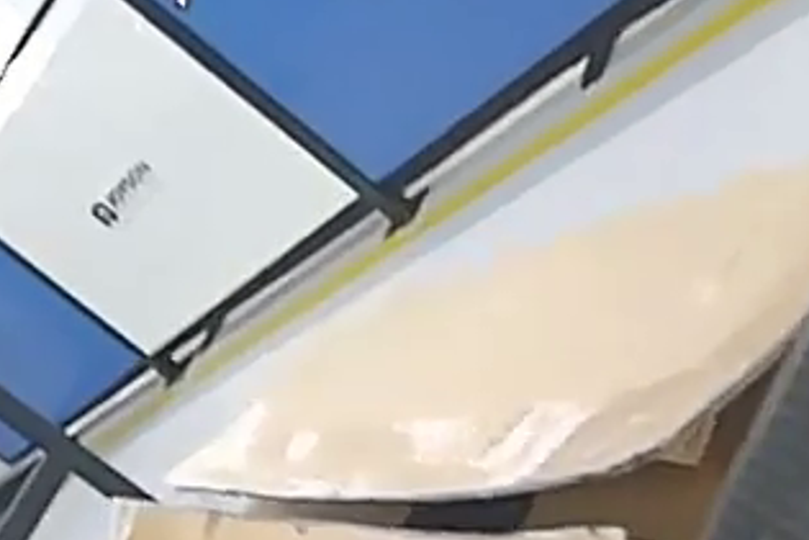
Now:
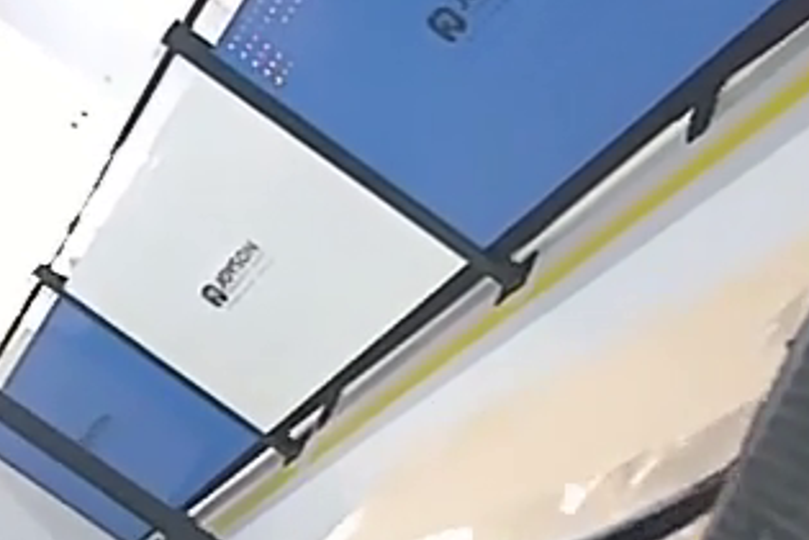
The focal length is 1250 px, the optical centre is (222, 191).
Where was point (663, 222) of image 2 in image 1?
[551, 168]
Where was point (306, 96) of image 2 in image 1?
[208, 17]
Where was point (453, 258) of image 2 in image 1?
[345, 190]
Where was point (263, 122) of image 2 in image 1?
[163, 41]
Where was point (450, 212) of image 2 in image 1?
[345, 144]
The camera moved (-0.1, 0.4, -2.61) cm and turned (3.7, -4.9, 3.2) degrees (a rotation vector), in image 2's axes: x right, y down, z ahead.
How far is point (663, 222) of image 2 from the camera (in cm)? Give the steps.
Same point in image 1: (551, 168)
Lens distortion: small
With the camera's turn undone = (551, 168) rotated by (-3.7, 4.9, -3.2) degrees = (669, 227)
Shift in x = 669 - 663 = 6 px, too small to triangulate
Depth by eye ≈ 280.9 cm
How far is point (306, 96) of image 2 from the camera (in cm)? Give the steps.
Same point in image 1: (208, 17)
Lens distortion: small
With the camera's turn undone = (208, 17) rotated by (-3.7, 4.9, -3.2) degrees = (307, 96)
Shift in x = 307 - 306 = 1 px, too small to triangulate
Depth by eye ≈ 328.0 cm
